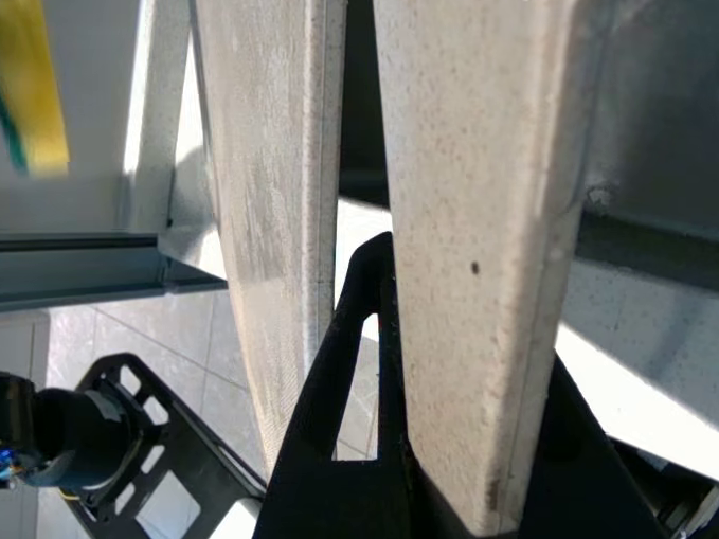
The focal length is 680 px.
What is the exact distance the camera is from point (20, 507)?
2.687 meters

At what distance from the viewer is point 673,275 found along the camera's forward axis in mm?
405

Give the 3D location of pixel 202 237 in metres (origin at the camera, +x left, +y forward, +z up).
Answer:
(0.148, 0.642, 0.030)

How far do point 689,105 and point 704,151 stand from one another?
1.57 inches

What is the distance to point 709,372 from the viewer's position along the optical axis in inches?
14.66

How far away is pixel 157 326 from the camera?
6.926 ft

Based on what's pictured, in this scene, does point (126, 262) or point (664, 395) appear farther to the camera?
point (126, 262)

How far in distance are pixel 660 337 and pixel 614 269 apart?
0.046 m

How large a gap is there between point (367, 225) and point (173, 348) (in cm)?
170.6

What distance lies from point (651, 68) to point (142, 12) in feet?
1.472

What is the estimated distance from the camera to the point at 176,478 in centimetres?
61.5

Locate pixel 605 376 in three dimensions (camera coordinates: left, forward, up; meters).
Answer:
(-0.146, 0.407, -0.064)

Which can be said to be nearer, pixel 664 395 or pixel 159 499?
pixel 664 395

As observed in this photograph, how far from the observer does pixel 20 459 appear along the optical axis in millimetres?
535

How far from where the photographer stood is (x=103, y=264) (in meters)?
0.679

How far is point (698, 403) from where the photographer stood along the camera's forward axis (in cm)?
37.6

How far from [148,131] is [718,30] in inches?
19.58

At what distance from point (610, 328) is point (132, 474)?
1.481ft

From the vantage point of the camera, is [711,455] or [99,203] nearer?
[711,455]

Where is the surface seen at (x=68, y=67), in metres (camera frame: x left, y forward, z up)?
(0.255, 0.592, 0.176)

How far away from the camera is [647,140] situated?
0.579 meters
